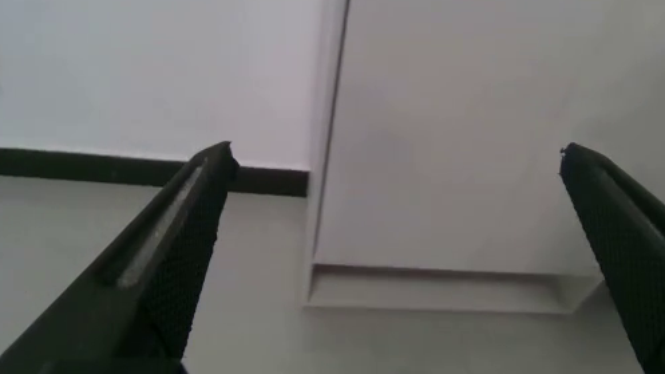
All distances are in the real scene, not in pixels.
1. How far from the spot at [300, 288] is the spot at [343, 23]? Use a full sentence.
The direct distance between the spot at [343, 23] and the spot at [300, 288] works out to 18.8 inches.
2. How far from the spot at [387, 199] is the spot at [281, 34]? Use a full sentence.
The direct distance between the spot at [281, 34] and the spot at [387, 199] works out to 11.6 inches.
3. How far from the spot at [654, 168] is the spot at [87, 98]? Use a full sentence.
The direct distance between the spot at [87, 98] and the spot at [654, 168] works out to 31.4 inches.
